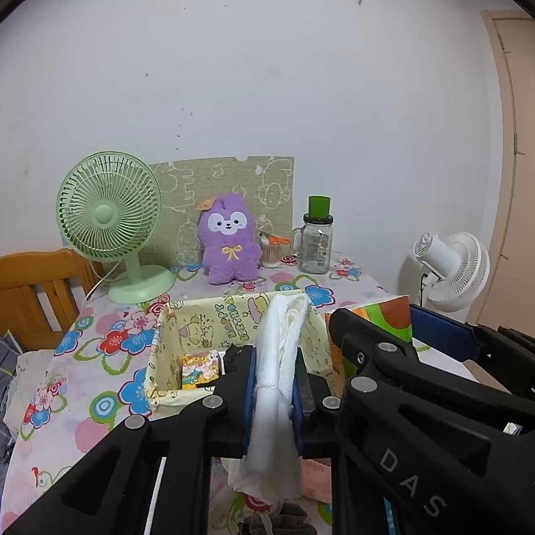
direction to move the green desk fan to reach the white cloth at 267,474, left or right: right
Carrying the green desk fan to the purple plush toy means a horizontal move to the right in the frame.
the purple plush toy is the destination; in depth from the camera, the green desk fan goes farther
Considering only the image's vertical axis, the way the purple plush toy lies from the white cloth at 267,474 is up.
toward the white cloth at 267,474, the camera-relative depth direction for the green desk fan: closer
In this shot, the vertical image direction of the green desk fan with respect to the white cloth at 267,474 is up.
